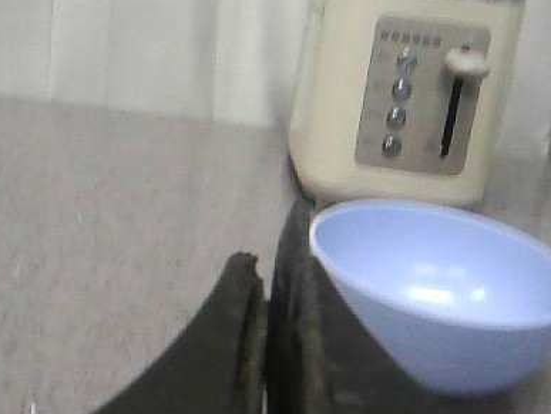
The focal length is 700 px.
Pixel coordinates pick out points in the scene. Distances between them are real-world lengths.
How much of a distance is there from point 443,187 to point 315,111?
11.2 centimetres

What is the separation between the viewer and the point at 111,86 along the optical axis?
2.523ft

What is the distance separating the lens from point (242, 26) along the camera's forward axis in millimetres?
749

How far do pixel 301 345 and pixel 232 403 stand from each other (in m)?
0.020

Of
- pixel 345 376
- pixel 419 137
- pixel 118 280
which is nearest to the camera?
pixel 345 376

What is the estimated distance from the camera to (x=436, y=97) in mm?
500

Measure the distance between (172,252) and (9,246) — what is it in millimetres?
98

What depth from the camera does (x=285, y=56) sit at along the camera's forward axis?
0.763 m

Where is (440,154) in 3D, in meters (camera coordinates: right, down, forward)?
(0.123, -0.039, 0.516)

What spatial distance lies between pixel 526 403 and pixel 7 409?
0.233 meters

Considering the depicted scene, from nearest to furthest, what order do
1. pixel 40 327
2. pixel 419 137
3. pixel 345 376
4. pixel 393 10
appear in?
pixel 345 376 < pixel 40 327 < pixel 393 10 < pixel 419 137

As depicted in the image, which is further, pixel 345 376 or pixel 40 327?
pixel 40 327

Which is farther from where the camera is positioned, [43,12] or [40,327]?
[43,12]

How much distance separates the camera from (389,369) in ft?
0.280

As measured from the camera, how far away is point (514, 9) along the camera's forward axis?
1.609 feet

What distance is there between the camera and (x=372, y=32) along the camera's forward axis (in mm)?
485

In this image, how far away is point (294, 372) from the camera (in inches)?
3.72

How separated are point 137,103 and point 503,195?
402mm

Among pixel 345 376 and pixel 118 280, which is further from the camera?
pixel 118 280

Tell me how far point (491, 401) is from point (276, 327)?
10.20 inches

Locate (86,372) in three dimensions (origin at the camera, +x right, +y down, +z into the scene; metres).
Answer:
(-0.084, 0.073, 0.321)

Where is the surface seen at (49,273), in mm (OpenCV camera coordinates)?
(-128, 37, 402)

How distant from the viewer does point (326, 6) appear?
1.666ft
